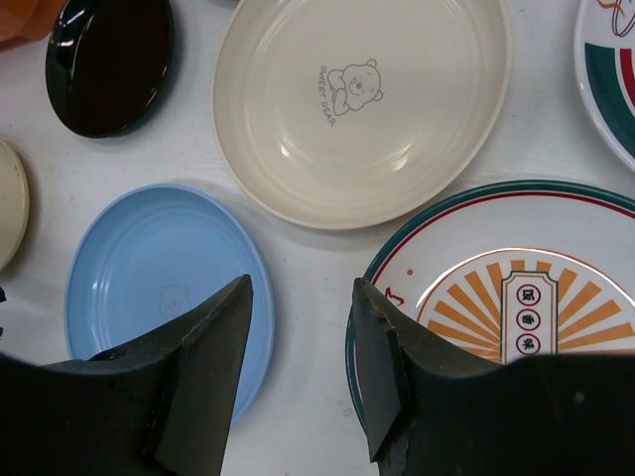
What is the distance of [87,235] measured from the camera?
1.047 ft

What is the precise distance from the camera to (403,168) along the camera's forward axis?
25.5 cm

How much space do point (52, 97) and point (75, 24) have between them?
7.1 centimetres

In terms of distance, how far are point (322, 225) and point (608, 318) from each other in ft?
0.55

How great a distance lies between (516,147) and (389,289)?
0.375 feet

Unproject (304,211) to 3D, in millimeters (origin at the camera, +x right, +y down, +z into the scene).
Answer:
(-9, -22, 264)

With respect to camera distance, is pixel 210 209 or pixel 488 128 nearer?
pixel 488 128

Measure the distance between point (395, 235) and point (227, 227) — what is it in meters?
0.13

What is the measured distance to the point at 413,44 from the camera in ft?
0.84

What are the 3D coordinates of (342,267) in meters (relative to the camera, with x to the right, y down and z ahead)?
(0.017, 0.016, 0.268)

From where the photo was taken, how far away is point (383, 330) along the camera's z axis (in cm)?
9.2

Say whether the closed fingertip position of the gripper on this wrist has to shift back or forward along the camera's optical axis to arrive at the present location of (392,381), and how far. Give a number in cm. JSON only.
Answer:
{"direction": "back", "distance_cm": 7.8}

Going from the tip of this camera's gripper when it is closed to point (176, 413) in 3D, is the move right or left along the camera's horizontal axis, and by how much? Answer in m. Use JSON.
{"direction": "left", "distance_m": 0.020}

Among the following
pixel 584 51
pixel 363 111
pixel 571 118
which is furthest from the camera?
pixel 363 111

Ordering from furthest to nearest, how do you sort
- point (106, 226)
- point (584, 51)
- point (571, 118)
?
1. point (106, 226)
2. point (571, 118)
3. point (584, 51)

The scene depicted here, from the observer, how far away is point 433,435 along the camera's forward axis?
5.7 cm

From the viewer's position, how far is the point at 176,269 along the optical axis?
0.32 m

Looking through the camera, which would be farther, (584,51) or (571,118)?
(571,118)

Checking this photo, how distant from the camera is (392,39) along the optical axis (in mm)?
260

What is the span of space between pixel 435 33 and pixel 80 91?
1.027 feet

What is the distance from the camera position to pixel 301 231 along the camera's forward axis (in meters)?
0.28

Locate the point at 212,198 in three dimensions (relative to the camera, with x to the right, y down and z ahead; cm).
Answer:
(-7.5, -3.2, 27.9)

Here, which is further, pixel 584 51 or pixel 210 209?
pixel 210 209

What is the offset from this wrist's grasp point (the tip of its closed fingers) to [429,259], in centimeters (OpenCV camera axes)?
(7.4, -0.7, 8.8)

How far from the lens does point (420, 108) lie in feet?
0.83

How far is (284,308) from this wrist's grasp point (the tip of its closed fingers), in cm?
13.8

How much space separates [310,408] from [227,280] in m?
0.11
